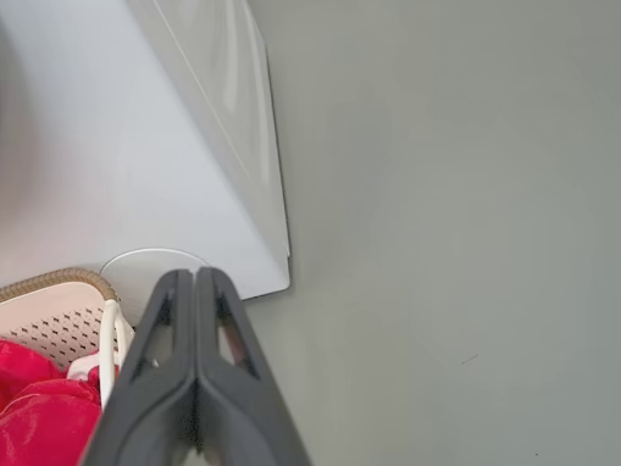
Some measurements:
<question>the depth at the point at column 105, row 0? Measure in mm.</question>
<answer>323 mm</answer>
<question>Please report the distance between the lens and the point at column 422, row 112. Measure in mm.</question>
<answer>675 mm</answer>
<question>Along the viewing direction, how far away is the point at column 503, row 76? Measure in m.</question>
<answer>0.67 m</answer>
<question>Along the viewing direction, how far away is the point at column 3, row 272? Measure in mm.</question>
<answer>497 mm</answer>
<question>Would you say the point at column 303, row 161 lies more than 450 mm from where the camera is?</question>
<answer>yes</answer>
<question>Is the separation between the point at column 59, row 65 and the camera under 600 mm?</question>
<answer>yes</answer>
